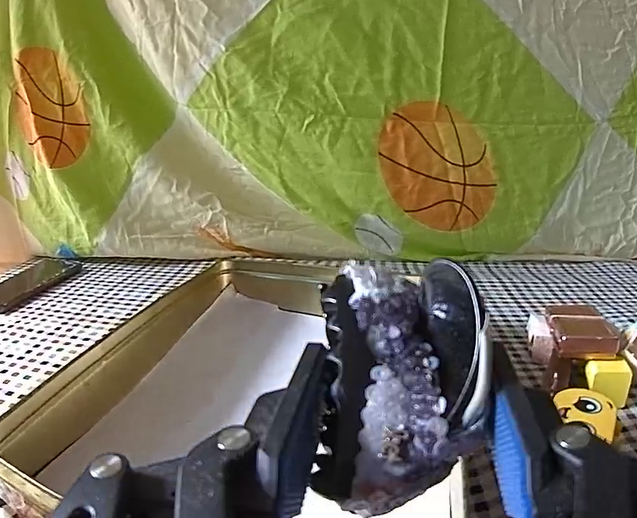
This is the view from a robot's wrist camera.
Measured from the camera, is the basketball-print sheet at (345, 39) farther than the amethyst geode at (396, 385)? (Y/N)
Y

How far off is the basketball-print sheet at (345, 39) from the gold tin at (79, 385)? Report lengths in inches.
17.2 in

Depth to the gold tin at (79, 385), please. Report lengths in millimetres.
209 mm

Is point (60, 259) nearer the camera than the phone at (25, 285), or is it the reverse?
the phone at (25, 285)

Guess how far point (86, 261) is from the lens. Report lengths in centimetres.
54.9 cm

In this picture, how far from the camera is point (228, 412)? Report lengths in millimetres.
246 mm

